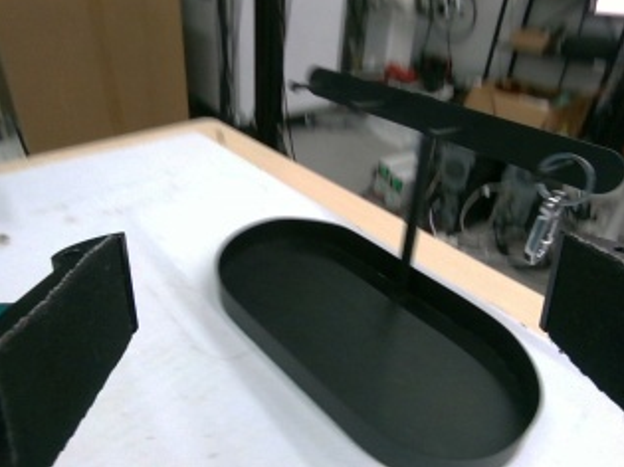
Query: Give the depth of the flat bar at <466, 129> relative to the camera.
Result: 0.28 meters
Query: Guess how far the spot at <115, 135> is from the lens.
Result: 1.93 meters
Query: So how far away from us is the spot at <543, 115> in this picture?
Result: 2.07 meters
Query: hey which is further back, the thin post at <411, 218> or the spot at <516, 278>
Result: The spot at <516, 278>
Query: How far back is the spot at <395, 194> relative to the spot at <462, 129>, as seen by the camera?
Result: 1.52 meters
